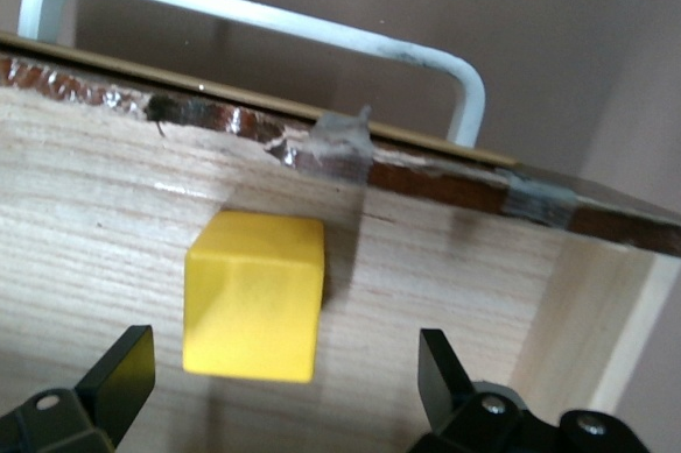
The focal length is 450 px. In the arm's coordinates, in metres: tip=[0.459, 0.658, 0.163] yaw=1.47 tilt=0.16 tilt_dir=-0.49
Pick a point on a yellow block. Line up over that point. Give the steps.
Yellow block: at (253, 266)
Where the gripper would land: (290, 338)
Error right in the picture ≈ -0.012 m
Error up in the picture ≈ 0.029 m
Picture right, in the arm's axes = (cos(yaw), sin(yaw)) = (cos(1.47), sin(1.47)) = (0.101, 0.995)
Picture up, in the arm's axes = (-sin(yaw), cos(yaw)) = (-0.995, 0.101)
Move = error right × picture right + error up × picture up = -0.012 × (0.101, 0.995) + 0.029 × (-0.995, 0.101) = (-0.030, -0.009) m
New position = tip + move = (0.459, 0.658) + (-0.030, -0.009) = (0.429, 0.649) m
Distance to move = √((-0.030)² + (-0.009)²) = 0.031 m
Lined up to begin with (within 0.02 m)? 0.031 ≥ 0.02, so no
